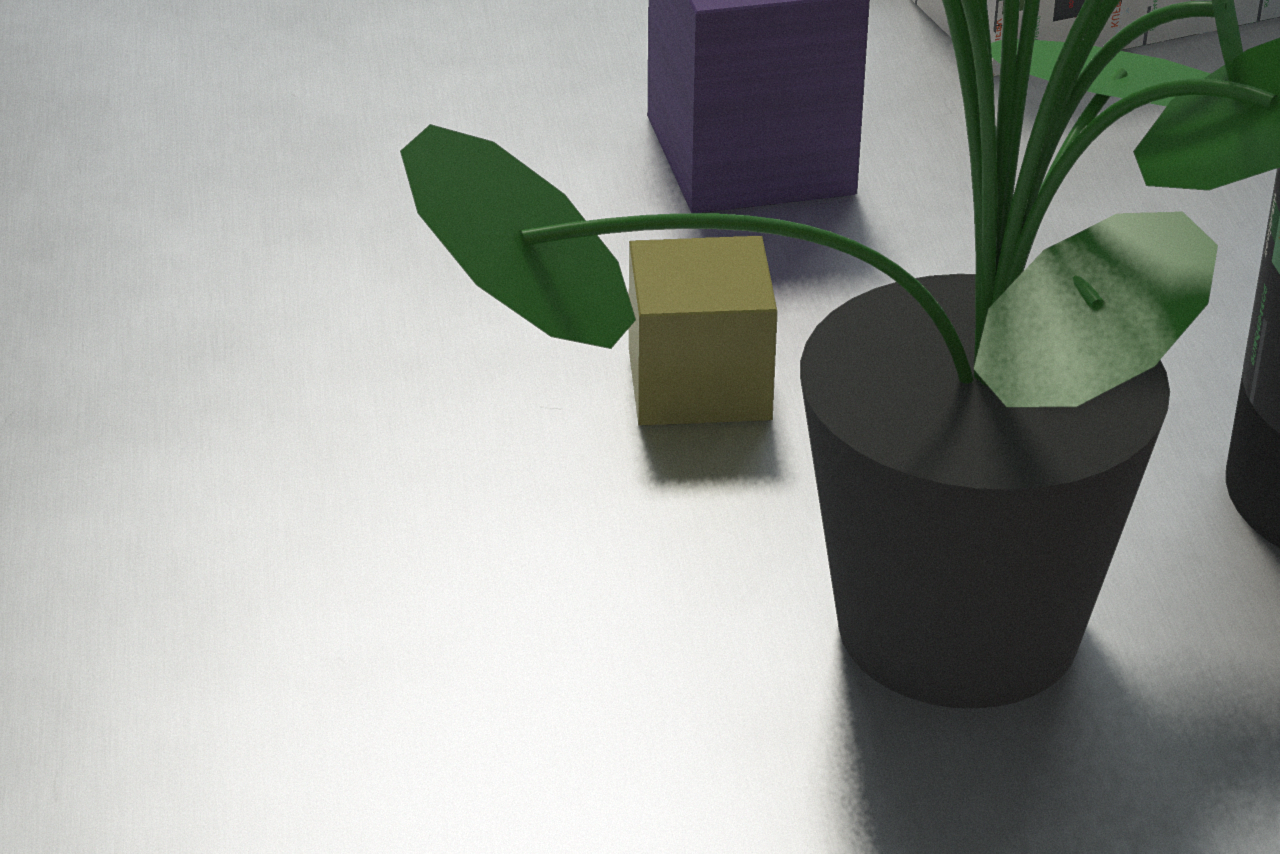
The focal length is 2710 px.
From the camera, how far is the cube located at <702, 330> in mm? 869 mm.
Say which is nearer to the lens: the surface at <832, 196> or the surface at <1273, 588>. The surface at <1273, 588>.
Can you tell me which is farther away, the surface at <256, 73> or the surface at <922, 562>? The surface at <256, 73>.
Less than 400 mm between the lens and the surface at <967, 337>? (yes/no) No.
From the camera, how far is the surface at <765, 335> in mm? 872 mm.
